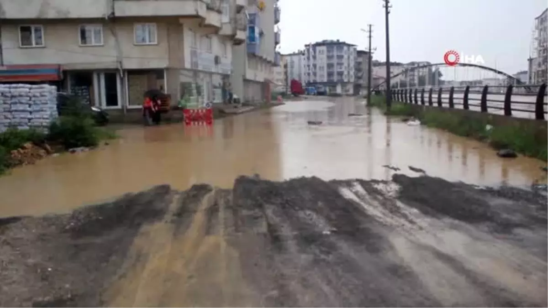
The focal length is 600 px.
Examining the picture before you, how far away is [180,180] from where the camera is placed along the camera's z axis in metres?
10.9

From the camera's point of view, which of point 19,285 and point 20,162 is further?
point 20,162

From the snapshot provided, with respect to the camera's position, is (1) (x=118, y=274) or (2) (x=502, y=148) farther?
(2) (x=502, y=148)

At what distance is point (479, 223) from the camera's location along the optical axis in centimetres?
705

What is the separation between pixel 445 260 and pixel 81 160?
11.0 meters

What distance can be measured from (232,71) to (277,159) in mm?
38222

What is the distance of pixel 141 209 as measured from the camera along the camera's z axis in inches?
324

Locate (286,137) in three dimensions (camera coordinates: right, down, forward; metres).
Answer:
(0.41, -0.56, 19.62)

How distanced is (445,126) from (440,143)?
15.9 feet

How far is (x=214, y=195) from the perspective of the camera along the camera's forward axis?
926 cm

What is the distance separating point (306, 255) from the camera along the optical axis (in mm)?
5836

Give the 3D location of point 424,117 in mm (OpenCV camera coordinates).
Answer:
(6560, -1588, 25922)

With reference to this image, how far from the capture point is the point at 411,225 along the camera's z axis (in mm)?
7027

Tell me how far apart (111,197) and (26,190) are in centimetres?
200

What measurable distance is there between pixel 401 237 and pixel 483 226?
45.8 inches

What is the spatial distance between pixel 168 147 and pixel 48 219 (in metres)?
9.45

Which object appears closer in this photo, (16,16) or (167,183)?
(167,183)

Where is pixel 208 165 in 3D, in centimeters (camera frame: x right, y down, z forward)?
(-141, 25, 1290)

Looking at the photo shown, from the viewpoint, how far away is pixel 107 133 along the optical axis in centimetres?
2083

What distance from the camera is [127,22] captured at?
32500 millimetres

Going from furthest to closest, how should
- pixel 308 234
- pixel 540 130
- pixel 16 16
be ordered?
pixel 16 16
pixel 540 130
pixel 308 234

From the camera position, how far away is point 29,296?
16.2 ft

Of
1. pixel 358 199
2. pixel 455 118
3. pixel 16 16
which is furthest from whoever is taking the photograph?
pixel 16 16
